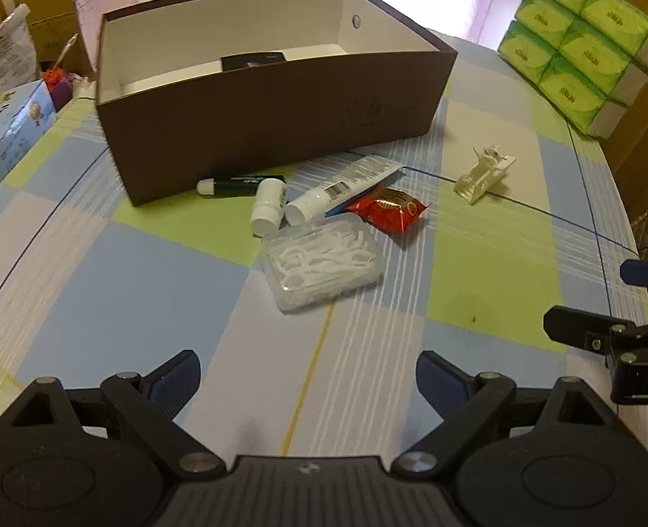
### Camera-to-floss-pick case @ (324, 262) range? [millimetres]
281

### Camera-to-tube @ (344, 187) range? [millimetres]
321

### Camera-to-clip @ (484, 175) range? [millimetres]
349

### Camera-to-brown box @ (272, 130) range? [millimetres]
313

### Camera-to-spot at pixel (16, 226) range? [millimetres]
282

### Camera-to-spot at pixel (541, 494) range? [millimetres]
45

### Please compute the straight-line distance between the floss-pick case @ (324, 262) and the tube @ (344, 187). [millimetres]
79

